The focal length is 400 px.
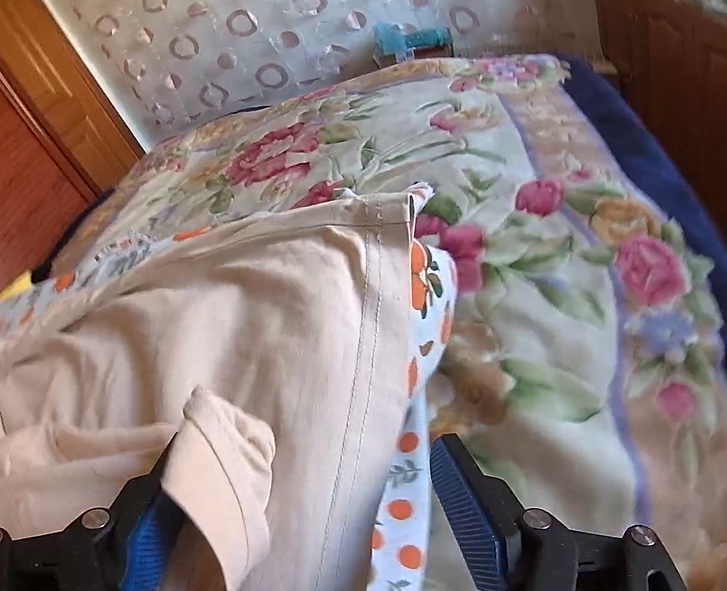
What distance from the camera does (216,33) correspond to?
1483 millimetres

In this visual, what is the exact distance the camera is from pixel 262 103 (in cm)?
177.3

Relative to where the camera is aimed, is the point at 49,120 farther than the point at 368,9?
No

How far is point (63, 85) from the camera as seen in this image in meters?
1.404

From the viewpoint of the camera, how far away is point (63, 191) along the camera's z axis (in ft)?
3.326

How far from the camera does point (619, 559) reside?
53 millimetres

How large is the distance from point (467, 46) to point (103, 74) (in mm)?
1827

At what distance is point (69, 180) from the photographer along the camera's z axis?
1037 mm

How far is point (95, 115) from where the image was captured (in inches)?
64.32

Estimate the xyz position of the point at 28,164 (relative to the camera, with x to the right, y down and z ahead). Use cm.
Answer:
(-101.3, -45.2, 87.3)

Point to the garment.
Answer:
[190, 337]

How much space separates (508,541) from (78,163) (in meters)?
1.500

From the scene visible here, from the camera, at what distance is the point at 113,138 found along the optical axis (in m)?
1.768

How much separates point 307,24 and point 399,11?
0.398 meters

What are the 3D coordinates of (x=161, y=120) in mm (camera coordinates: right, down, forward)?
(-1057, -988, 1836)

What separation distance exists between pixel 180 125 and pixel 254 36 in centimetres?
66.4

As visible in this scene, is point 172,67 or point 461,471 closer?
point 461,471

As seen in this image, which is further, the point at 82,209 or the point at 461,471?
the point at 82,209
